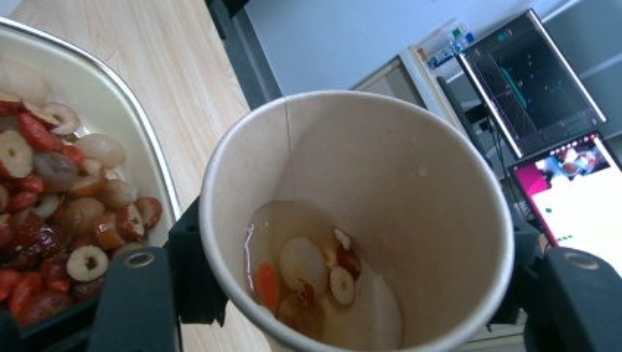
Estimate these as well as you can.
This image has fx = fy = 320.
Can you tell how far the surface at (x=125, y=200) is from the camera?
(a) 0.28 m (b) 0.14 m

b

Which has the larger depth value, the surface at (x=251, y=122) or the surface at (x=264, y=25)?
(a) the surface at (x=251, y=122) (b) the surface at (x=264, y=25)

b

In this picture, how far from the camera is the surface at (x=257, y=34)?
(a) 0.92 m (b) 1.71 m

b

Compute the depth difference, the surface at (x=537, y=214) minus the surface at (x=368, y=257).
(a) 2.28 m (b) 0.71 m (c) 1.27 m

c

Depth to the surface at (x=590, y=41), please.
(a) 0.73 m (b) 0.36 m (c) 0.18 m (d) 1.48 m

d

